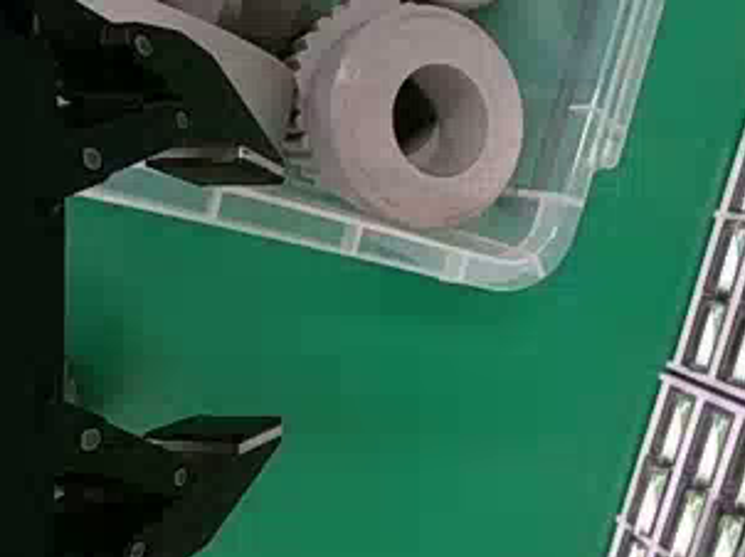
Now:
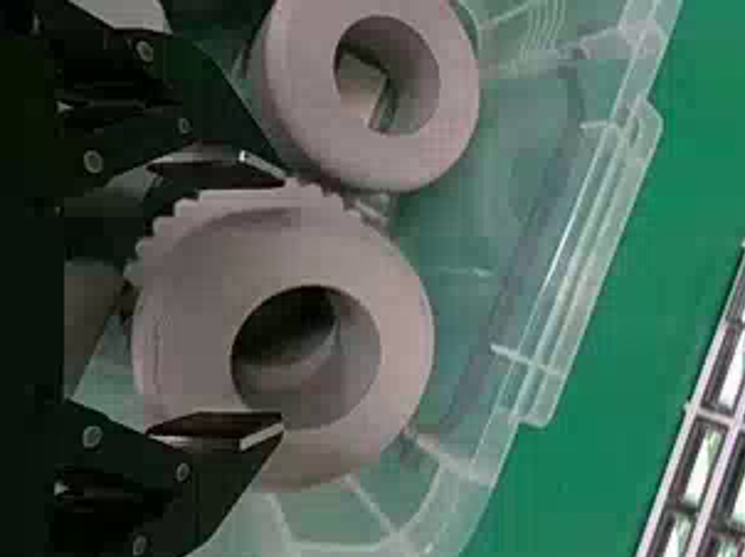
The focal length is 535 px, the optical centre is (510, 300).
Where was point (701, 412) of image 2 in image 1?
[729, 216]
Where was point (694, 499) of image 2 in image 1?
[726, 287]
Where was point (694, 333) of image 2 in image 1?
[720, 146]
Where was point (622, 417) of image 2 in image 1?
[660, 223]
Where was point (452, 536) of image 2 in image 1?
[557, 243]
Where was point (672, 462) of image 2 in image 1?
[706, 261]
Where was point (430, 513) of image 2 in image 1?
[538, 231]
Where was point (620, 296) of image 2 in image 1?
[652, 112]
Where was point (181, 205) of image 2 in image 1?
[321, 21]
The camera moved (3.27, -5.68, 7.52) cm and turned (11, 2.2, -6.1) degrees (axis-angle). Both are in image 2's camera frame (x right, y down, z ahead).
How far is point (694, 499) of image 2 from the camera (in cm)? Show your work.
Match in image 1: (726, 287)
Lens distortion: small
Without the rotation = (726, 287) rotated by (-11, -2.2, 6.1) degrees = (701, 412)
Disparity in y = 412 - 499 = -87 px
Pixels from centre = 412 - 300 = 112 px
Depth = (focal length * move down - pixels from centre * move ahead) / disparity = (535 * (-5.68) - 112 * 7.52) / (-87) = (-3038.8 - 842.24) / (-87) = -3881.04 / (-87) = 44.6 cm
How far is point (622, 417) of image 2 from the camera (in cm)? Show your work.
Match in image 1: (660, 223)
Lens distortion: small
Without the rotation = (660, 223) rotated by (-11, -2.2, 6.1) degrees = (639, 341)
Disparity in y = 341 - 417 = -76 px
Pixels from centre = 341 - 300 = 41 px
Depth = (focal length * move down - pixels from centre * move ahead) / disparity = (535 * (-5.68) - 41 * 7.52) / (-76) = (-3038.8 - 308.32) / (-76) = -3347.12 / (-76) = 44.0 cm
